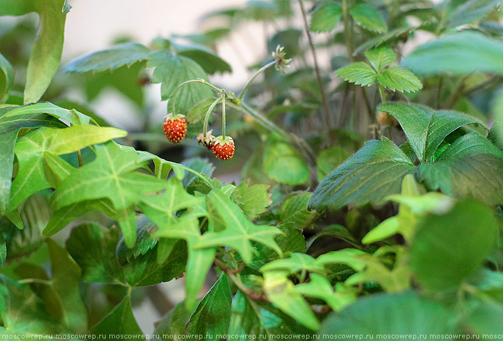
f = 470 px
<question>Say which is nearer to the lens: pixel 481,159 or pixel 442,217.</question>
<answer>Pixel 442,217</answer>
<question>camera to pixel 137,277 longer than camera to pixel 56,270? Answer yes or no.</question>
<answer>No</answer>
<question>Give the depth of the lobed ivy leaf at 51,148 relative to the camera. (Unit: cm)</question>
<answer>About 18.0 cm</answer>
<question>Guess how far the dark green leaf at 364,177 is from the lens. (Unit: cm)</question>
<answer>About 18.6 cm</answer>
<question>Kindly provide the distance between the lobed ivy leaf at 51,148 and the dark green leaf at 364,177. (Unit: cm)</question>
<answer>About 12.2 cm</answer>
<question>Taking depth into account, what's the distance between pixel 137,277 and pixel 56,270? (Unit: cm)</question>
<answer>About 7.5 cm</answer>
